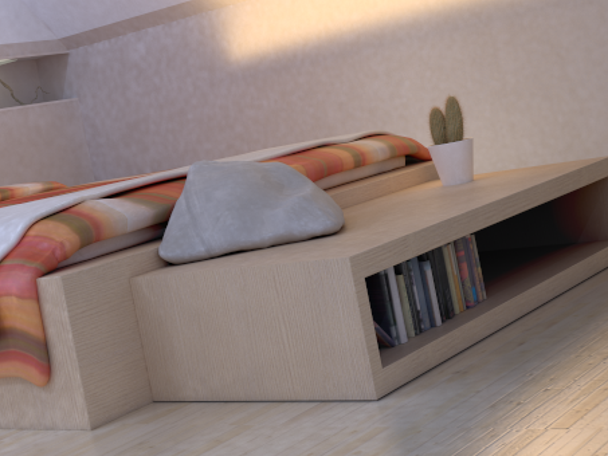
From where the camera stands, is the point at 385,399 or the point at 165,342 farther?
the point at 165,342

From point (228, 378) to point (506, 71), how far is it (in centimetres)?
300

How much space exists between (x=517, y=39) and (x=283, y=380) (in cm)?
304

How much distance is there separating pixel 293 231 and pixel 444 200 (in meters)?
0.55

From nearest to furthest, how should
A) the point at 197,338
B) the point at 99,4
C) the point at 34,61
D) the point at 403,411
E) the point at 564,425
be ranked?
1. the point at 564,425
2. the point at 403,411
3. the point at 197,338
4. the point at 99,4
5. the point at 34,61

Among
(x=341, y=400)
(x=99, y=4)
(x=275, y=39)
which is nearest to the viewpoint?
(x=341, y=400)

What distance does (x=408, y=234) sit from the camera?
2.69 m

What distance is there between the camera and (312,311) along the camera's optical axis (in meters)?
2.57

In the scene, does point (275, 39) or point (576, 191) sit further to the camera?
point (275, 39)

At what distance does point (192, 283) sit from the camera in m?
2.76

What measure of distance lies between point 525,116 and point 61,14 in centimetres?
278

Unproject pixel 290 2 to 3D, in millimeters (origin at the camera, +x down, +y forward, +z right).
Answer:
(-1137, 5931, -66)

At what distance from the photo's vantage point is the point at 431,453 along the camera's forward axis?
82.8 inches

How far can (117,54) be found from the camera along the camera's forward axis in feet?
21.9

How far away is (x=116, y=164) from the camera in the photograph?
22.4ft

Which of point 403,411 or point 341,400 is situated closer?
point 403,411

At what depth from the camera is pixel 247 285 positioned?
8.73ft

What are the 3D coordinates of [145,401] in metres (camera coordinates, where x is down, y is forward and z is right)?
(0.42, 2.88, -0.38)

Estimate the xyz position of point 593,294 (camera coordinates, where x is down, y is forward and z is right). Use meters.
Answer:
(0.17, 3.21, 0.76)

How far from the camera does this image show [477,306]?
9.97 feet

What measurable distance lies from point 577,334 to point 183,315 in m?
0.90

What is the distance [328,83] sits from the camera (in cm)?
590

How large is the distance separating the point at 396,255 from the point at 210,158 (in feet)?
12.7
